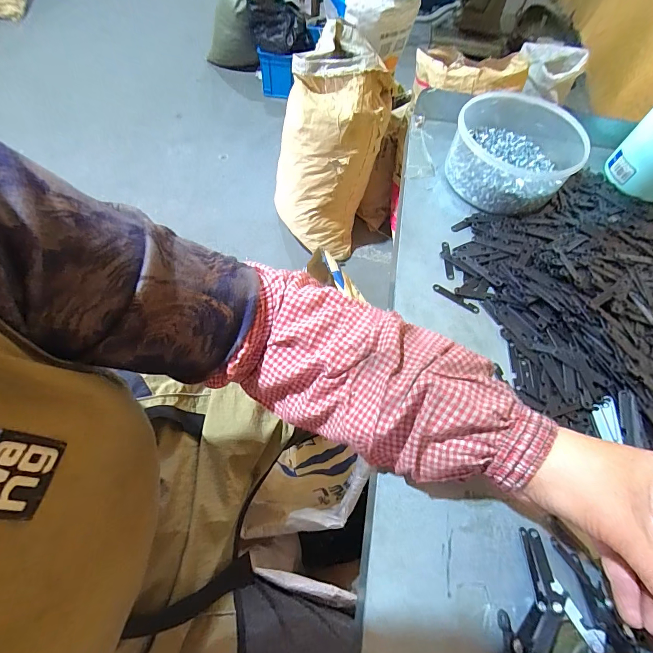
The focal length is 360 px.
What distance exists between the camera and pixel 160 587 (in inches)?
13.38

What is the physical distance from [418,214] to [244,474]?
0.400 meters

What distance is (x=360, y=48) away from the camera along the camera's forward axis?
115.7 centimetres

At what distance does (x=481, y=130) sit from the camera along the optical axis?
47.5cm

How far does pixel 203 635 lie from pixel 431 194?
1.869 ft

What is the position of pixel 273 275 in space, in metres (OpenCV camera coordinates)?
(-0.044, -0.042, 0.294)

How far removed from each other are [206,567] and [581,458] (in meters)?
0.384

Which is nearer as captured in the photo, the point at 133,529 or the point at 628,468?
the point at 628,468

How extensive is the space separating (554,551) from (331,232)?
1.195m

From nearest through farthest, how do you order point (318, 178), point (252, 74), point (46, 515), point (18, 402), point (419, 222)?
point (18, 402) → point (46, 515) → point (419, 222) → point (318, 178) → point (252, 74)

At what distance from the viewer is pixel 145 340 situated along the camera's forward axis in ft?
0.744

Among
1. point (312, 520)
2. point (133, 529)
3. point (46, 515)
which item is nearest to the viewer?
point (46, 515)

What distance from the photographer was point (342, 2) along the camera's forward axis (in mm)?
1256

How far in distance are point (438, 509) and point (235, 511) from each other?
0.274 meters

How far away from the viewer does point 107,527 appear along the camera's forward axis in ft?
0.742

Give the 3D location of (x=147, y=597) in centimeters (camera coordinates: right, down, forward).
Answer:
(-16.3, 24.7, 32.4)

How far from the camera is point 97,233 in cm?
19.6

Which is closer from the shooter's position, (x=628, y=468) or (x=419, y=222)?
(x=628, y=468)

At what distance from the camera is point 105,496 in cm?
22.7

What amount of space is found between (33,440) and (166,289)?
4.08 inches

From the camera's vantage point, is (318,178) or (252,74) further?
(252,74)

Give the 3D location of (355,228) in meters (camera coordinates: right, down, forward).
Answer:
(0.127, -0.425, 1.543)

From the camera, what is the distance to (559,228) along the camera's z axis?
0.416 meters
